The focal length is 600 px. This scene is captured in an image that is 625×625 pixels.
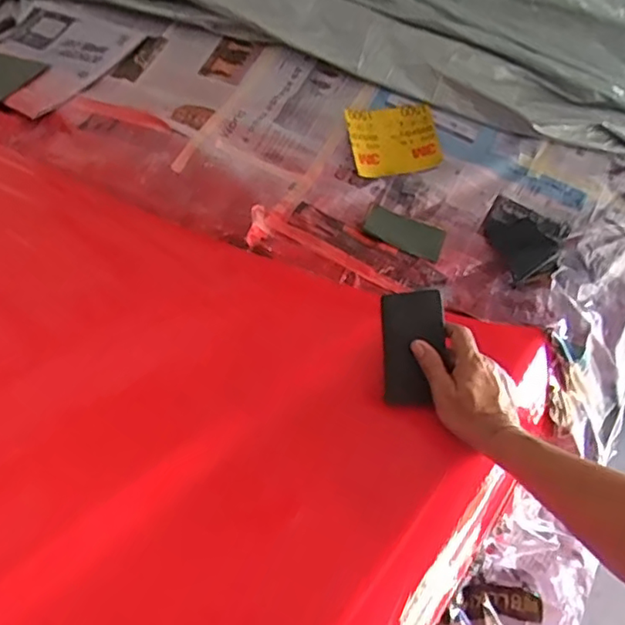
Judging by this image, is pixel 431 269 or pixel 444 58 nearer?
pixel 431 269

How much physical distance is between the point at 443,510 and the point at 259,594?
207mm

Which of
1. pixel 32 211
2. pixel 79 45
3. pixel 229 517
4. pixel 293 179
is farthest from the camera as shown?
pixel 79 45

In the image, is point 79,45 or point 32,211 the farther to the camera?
point 79,45

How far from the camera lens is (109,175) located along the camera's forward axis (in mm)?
914

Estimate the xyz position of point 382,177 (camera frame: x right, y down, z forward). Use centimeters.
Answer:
(10.6, -20.5, 91.4)

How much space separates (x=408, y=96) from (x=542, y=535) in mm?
662

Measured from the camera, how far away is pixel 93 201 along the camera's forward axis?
86.1 centimetres

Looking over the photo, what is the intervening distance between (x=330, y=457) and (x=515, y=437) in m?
0.19

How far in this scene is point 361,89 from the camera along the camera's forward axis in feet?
3.12

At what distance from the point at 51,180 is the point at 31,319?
11.75 inches

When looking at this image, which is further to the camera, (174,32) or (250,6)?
(174,32)

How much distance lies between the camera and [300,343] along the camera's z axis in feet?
2.33

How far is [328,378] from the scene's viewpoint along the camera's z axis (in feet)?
2.26

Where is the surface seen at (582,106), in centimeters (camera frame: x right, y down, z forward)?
(41.7, -31.8, 92.9)

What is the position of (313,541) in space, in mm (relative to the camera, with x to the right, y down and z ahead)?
(1, 239, 629)

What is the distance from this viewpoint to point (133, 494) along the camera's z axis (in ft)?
1.93

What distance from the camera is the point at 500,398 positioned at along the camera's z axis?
2.042ft

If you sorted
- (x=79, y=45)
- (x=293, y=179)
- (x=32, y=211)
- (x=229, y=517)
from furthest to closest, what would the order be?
(x=79, y=45)
(x=293, y=179)
(x=32, y=211)
(x=229, y=517)

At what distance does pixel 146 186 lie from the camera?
0.91m

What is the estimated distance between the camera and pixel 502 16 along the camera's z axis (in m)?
1.00

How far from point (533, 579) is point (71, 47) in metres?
1.16

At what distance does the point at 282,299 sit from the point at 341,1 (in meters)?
0.54
